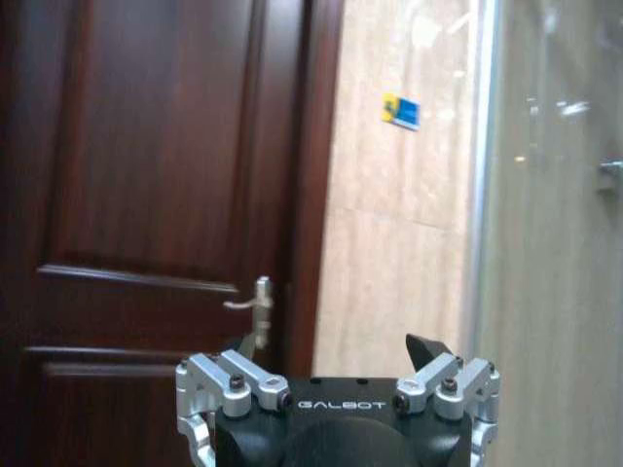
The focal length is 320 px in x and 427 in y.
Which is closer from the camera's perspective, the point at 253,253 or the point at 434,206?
the point at 253,253

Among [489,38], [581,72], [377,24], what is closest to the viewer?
[377,24]

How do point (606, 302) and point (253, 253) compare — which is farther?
point (606, 302)

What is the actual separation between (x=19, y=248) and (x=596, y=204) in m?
1.76

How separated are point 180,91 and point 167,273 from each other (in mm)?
338

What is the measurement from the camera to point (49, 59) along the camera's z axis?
2.253 feet

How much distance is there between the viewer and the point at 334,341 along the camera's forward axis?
31.59 inches

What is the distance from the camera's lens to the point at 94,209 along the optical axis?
709 mm

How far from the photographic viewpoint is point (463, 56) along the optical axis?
3.224 feet

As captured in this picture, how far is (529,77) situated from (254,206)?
0.95 m

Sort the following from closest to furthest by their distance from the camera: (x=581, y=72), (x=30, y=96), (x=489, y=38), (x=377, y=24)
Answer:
1. (x=30, y=96)
2. (x=377, y=24)
3. (x=489, y=38)
4. (x=581, y=72)

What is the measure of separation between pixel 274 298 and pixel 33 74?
644mm

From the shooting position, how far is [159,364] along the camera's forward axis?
74.1 centimetres

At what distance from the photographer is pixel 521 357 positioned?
3.304ft

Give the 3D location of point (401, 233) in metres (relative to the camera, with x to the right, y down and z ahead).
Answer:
(0.237, -0.001, 0.883)

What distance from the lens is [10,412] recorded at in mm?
644

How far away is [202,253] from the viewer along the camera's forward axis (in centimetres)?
78.9

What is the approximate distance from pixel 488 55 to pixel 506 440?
35.64 inches

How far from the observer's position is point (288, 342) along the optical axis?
76.2cm

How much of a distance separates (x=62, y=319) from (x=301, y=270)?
1.719ft

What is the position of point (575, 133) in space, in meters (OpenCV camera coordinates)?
(0.945, -0.270, 1.151)

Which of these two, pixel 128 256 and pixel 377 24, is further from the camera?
pixel 377 24

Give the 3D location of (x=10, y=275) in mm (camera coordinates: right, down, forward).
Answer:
(-632, 67, 649)
